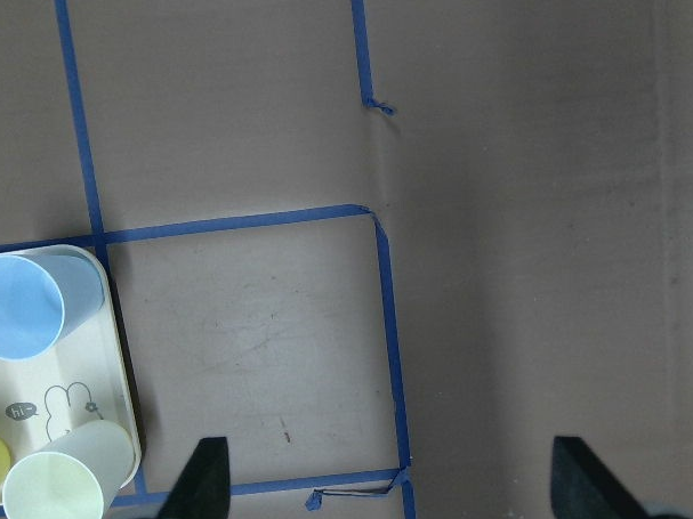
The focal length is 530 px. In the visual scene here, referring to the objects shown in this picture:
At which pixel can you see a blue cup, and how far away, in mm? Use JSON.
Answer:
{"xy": [26, 306], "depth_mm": 436}

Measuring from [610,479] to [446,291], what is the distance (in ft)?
1.10

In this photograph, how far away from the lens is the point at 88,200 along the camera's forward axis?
45.0cm

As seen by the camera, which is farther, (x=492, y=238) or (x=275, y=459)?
(x=275, y=459)

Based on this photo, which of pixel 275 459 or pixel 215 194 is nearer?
pixel 215 194

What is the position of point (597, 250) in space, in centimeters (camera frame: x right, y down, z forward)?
(21.2, -0.8, 44.4)

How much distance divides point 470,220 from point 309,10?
215 mm

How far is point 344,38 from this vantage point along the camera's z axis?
428mm

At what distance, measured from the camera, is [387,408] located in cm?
46.6

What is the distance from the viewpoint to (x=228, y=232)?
0.45 meters

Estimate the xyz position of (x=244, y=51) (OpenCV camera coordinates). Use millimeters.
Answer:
(-82, -169, 431)

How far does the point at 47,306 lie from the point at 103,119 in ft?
0.54

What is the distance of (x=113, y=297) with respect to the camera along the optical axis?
46.1cm

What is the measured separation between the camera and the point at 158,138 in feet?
1.45

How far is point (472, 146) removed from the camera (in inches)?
17.16

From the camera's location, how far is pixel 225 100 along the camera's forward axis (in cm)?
43.6

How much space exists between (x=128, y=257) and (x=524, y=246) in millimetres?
337

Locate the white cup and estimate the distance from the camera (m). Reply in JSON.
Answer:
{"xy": [59, 489], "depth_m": 0.450}
